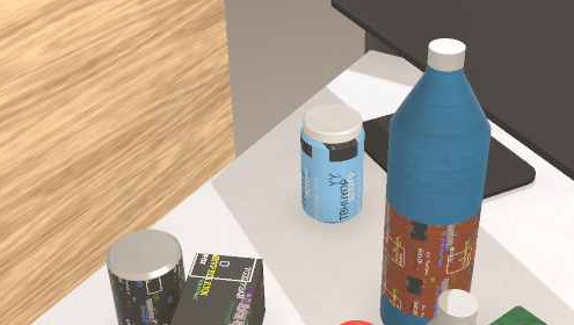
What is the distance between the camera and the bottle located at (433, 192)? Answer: 68.7 cm
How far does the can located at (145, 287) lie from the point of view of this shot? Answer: 73.1 cm
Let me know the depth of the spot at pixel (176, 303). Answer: 76.4 cm
